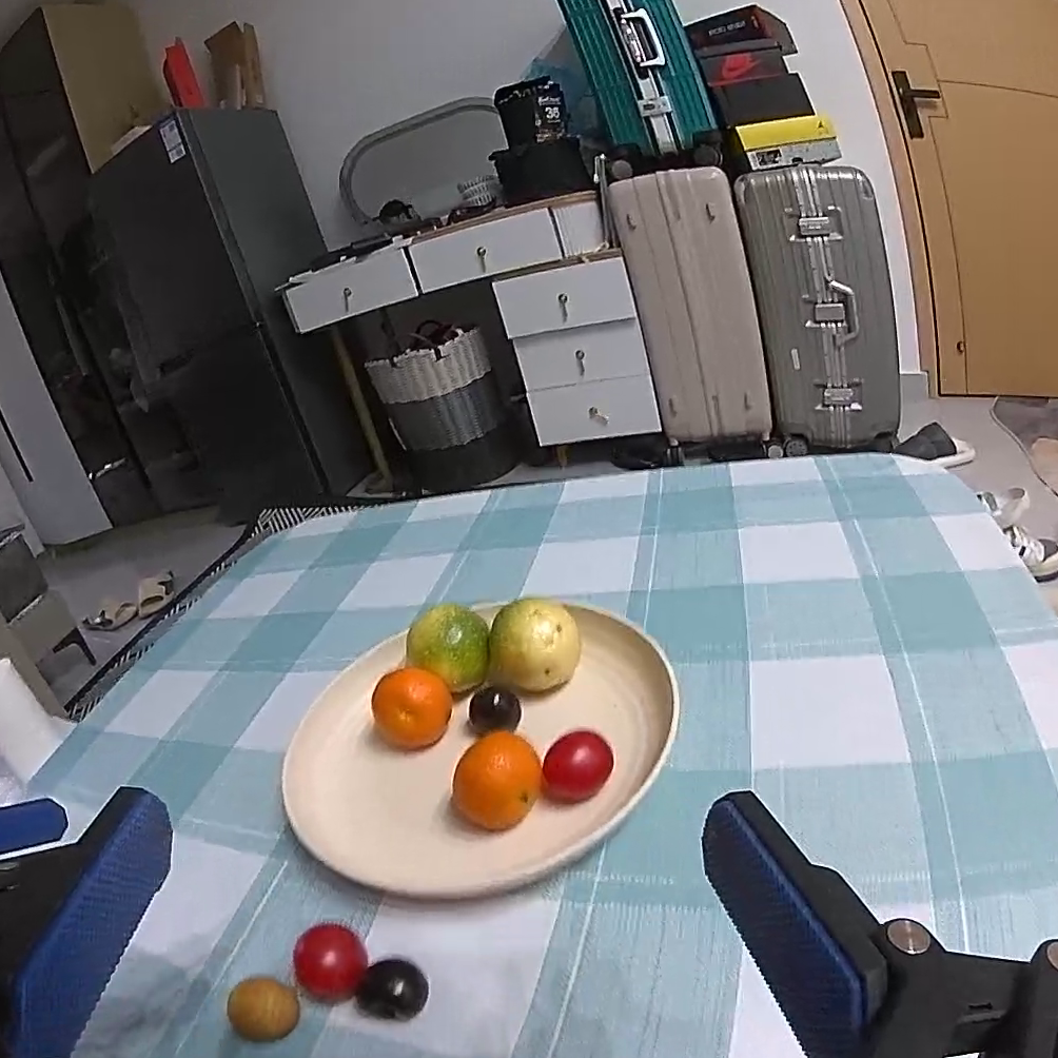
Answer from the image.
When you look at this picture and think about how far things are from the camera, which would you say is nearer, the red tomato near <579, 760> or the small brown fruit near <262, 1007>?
The nearer one is the small brown fruit.

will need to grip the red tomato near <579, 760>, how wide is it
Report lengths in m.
Around 0.028 m, I'd say.

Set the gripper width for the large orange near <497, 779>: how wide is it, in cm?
It's about 3.3 cm across.

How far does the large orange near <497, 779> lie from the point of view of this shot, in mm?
Estimated at 241 mm.

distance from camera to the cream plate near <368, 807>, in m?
0.281 m from the camera.

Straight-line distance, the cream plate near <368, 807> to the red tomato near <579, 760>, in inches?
Around 3.9 in.

